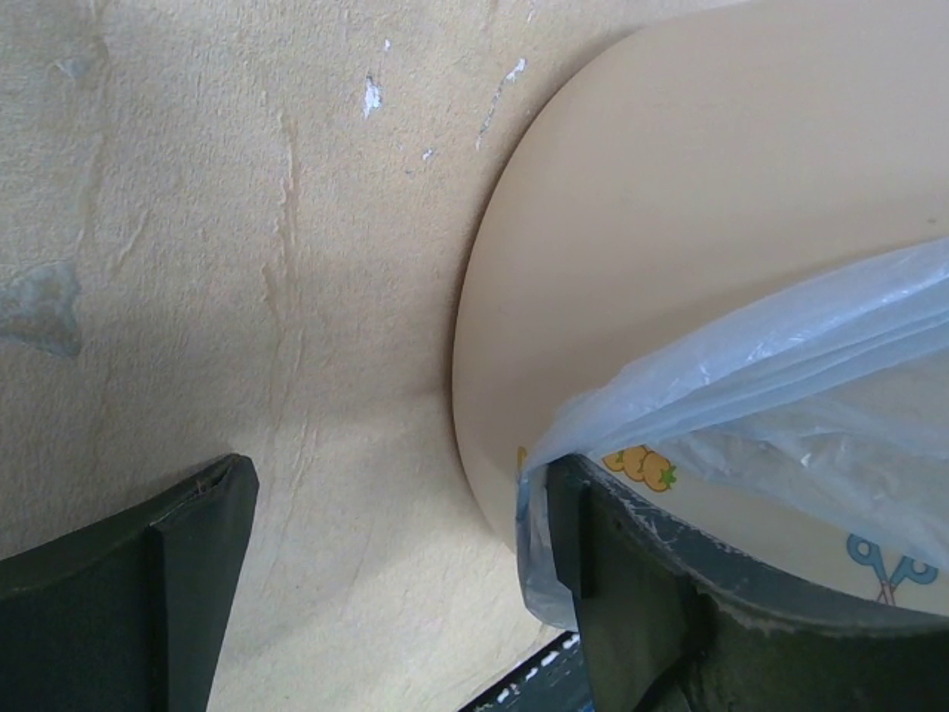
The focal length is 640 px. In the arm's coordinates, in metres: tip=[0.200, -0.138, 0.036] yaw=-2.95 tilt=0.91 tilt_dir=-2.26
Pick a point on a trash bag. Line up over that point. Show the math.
Trash bag: pixel (859, 401)
Going straight down, the gripper lands at: (331, 431)
Offset right in the picture: about 0.044 m
Offset up in the picture: about 0.027 m
Picture right, in the arm's axes = (cos(yaw), sin(yaw)) = (cos(-2.95), sin(-2.95)) = (-0.982, -0.190)
Picture up, in the arm's axes = (-sin(yaw), cos(yaw)) = (0.190, -0.982)
Move = offset right * picture right + offset up * picture up = 0.044 * (-0.982, -0.190) + 0.027 * (0.190, -0.982) = (-0.038, -0.035) m
Target = tip + move = (0.200, -0.138) + (-0.038, -0.035) = (0.162, -0.173) m
Length of the move = sqrt((-0.038)^2 + (-0.035)^2) = 0.052 m
Lined up already (within 0.02 m)? 0.052 >= 0.02, so no
